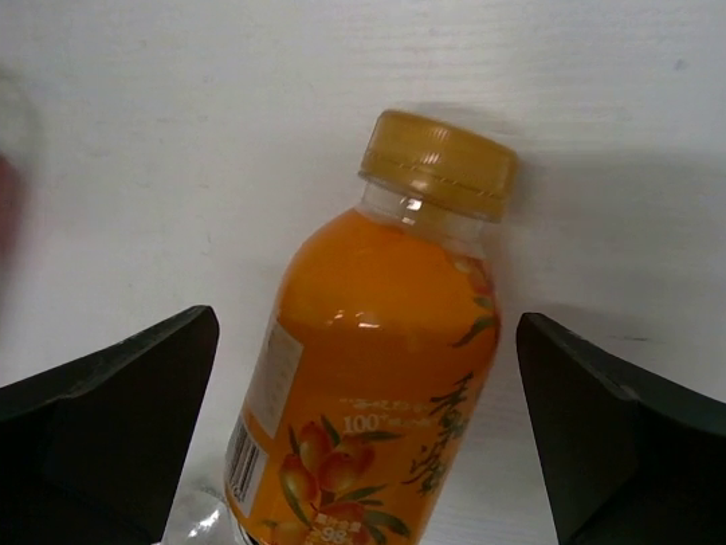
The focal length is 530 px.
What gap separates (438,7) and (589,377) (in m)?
0.107

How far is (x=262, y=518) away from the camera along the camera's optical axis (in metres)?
0.126

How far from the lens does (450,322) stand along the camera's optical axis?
118 mm

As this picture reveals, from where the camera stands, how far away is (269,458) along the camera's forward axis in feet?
0.407

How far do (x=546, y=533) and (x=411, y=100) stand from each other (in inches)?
6.59

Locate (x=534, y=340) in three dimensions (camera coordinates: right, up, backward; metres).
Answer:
(0.045, -0.018, -0.136)

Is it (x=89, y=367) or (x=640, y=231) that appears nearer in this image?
(x=89, y=367)

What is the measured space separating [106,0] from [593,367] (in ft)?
0.620

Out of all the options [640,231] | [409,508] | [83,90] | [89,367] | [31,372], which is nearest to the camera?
[89,367]

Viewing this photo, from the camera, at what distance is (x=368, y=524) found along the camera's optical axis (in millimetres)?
123

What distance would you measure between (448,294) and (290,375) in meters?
0.040

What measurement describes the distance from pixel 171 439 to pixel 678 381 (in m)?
0.148

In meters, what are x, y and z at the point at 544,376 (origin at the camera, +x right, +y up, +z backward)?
(0.045, -0.026, -0.127)

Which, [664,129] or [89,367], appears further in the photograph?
[664,129]

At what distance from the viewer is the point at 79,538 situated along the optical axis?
0.089 metres

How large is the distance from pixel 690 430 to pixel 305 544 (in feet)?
0.298

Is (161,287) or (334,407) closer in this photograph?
(334,407)

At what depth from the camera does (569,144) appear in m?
0.146

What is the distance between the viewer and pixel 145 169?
20.0 cm

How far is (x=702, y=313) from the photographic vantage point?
150mm

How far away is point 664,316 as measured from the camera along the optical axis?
154 mm

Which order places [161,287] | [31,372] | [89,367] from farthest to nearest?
[31,372], [161,287], [89,367]

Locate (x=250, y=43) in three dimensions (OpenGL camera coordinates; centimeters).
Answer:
(-3.6, 7.3, -16.7)
